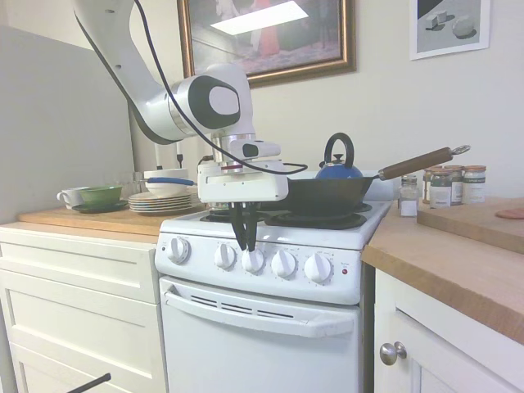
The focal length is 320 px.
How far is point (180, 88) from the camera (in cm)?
50.7
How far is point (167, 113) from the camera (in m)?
0.525
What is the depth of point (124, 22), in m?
0.484
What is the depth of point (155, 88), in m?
0.567
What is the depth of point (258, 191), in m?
0.591
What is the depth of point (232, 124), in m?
0.559
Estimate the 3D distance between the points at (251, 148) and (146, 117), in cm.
18.8
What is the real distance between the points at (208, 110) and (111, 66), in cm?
17.0
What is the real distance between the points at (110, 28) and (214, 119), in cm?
19.1
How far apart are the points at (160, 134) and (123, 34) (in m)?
0.160
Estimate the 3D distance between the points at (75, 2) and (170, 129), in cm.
20.6
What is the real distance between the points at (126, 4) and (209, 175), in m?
0.316
